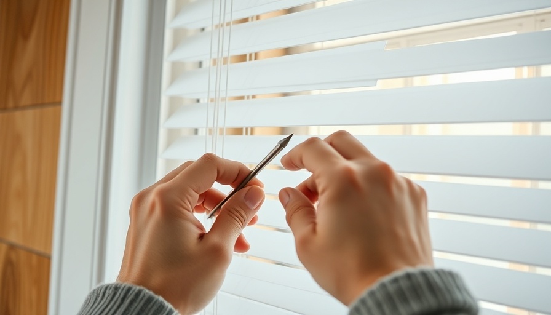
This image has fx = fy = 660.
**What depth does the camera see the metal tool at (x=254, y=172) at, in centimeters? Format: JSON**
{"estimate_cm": 58.2}

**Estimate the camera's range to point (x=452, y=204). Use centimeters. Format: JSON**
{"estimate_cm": 56.8}

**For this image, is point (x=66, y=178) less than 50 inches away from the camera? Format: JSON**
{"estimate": true}

